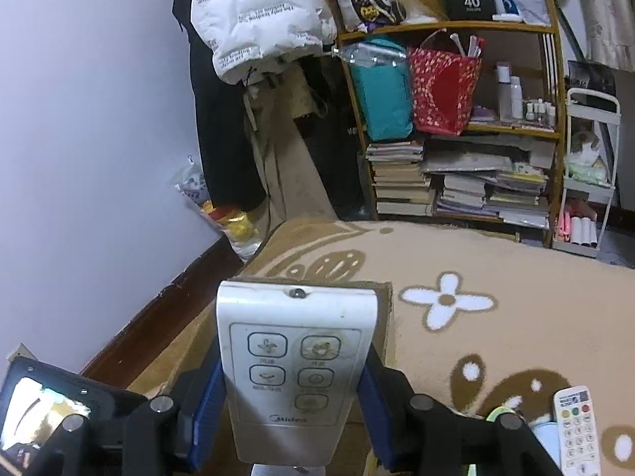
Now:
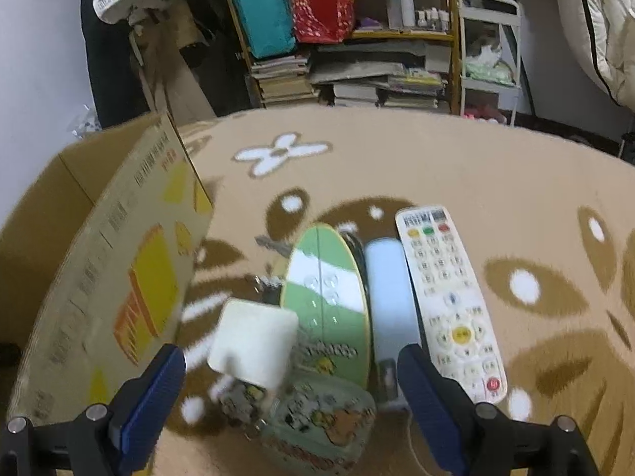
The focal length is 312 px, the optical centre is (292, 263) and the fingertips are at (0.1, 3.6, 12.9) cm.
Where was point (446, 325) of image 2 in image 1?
out of view
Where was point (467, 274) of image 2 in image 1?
[594, 447]
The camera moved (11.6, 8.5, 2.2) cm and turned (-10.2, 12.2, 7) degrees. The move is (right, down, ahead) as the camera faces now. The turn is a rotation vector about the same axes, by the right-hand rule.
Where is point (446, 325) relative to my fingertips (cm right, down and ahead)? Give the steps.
Match in image 1: out of view, so can't triangulate
Estimated depth ≈ 15.7 cm
Right of the camera ≈ 8.7 cm
Down from the camera ≈ 3.5 cm
Offset = (right, down, depth) - fingertips = (8.7, 3.5, 15.7) - (0.1, 3.6, 12.9) = (8.6, -0.1, 2.8) cm
If I closed now, would that point be between the fingertips? no
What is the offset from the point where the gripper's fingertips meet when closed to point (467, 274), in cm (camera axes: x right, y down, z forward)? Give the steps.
Match in image 1: (594, 447)
Lens distortion: too large to triangulate
Estimated depth ≈ 17.1 cm
Right of the camera ≈ 10.8 cm
Down from the camera ≈ 0.6 cm
Offset = (right, down, depth) - fingertips = (10.8, 0.6, 17.1) - (0.1, 3.6, 12.9) = (10.7, -3.0, 4.2) cm
If I closed now, would that point be between the fingertips? no
